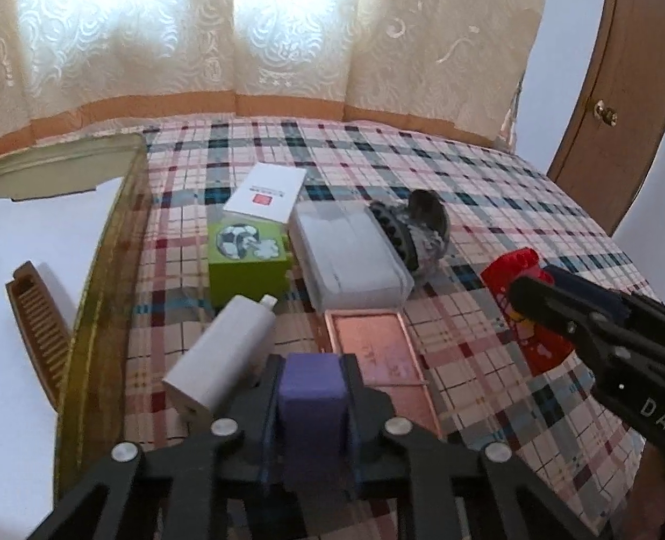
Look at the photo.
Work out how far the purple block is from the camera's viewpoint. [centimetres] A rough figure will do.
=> 9 centimeters
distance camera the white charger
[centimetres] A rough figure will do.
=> 11 centimeters
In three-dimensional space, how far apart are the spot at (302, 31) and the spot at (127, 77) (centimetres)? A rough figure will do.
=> 22 centimeters
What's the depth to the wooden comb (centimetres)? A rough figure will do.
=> 11 centimeters
